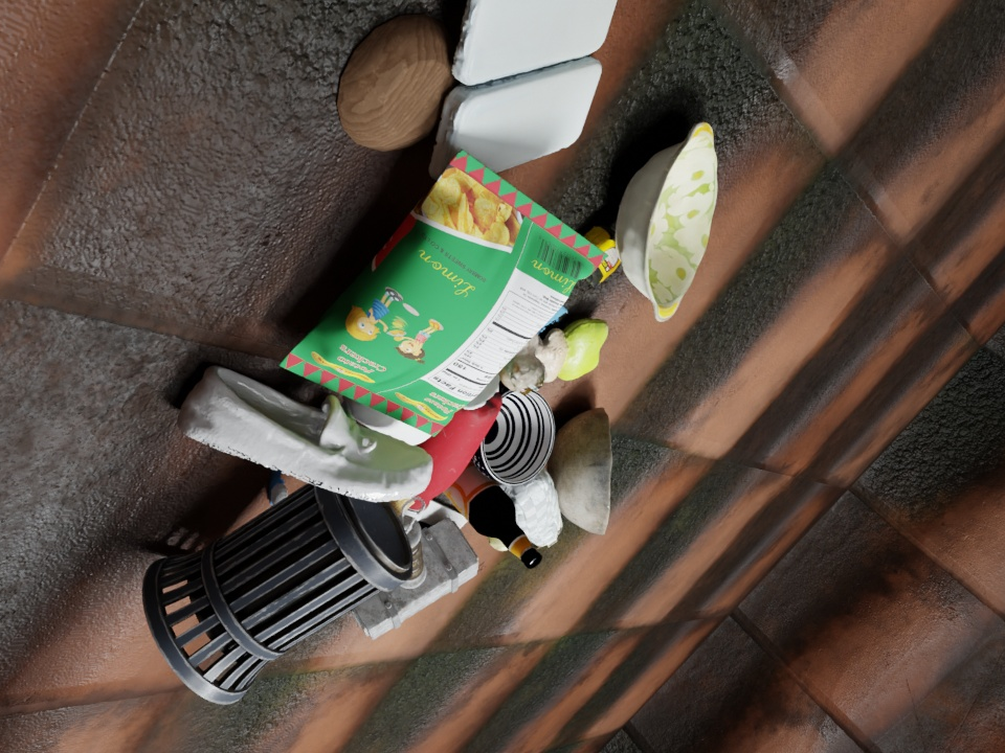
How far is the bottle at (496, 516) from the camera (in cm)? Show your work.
Endpoints: (455, 481), (542, 559)
True size: about 14.4 cm
Size in pixels = sqrt((542 - 455)^2 + (559 - 481)^2) = 117 px
Focal length: about 960 px
Distance = focal length * true size / size in pixels = 960 * 14.4 / 117 = 118.2 cm
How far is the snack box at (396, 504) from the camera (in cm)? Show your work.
Endpoints: (324, 404), (402, 513)
True size: about 14.9 cm
Size in pixels = sqrt((402 - 324)^2 + (513 - 404)^2) = 134 px
Distance = focal length * true size / size in pixels = 960 * 14.9 / 134 = 106.7 cm
